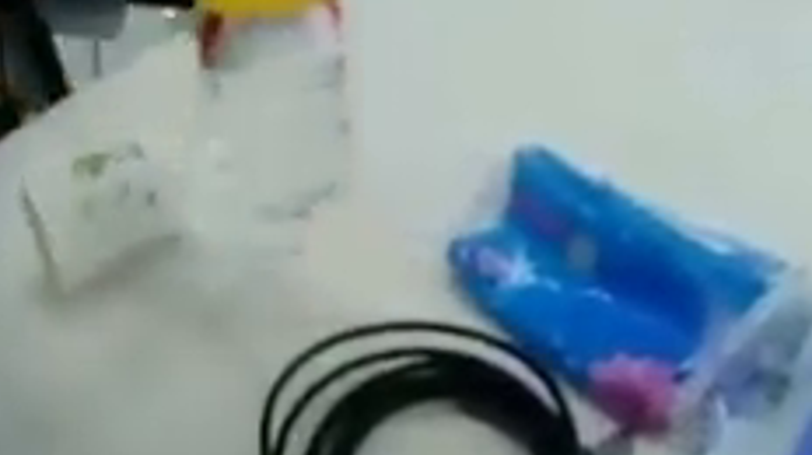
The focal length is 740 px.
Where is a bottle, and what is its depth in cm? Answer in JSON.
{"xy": [278, 120], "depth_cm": 26.0}
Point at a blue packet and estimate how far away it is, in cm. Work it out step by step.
Location: (621, 295)
Opposite edges: (544, 360), (652, 209)
Span in the image = sqrt((652 - 544)^2 + (360 - 209)^2) = 186 px
Actual span: about 7.5 cm
Distance = focal length * actual span / span in the image = 740 * 7.5 / 186 = 29.8 cm
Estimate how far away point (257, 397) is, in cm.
28.7
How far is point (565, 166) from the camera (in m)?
0.31
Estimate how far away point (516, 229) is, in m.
0.33
